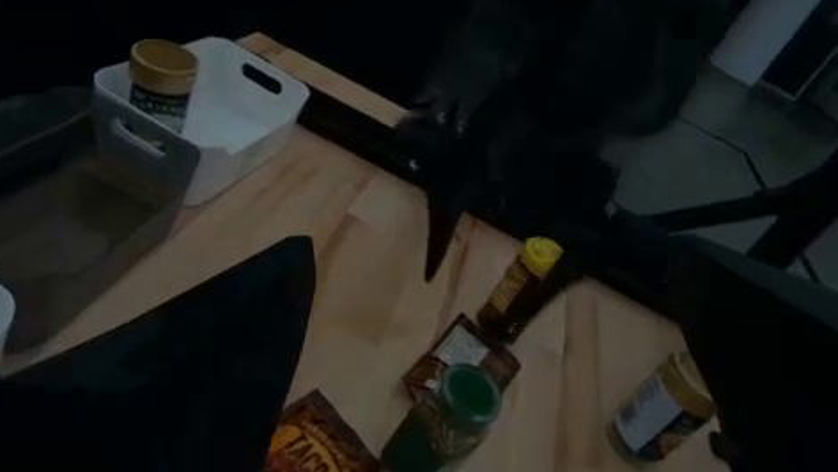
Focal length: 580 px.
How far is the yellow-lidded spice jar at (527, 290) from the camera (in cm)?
55.4
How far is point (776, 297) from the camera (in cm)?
7.8
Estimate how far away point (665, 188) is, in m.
3.318
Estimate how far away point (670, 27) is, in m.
0.250
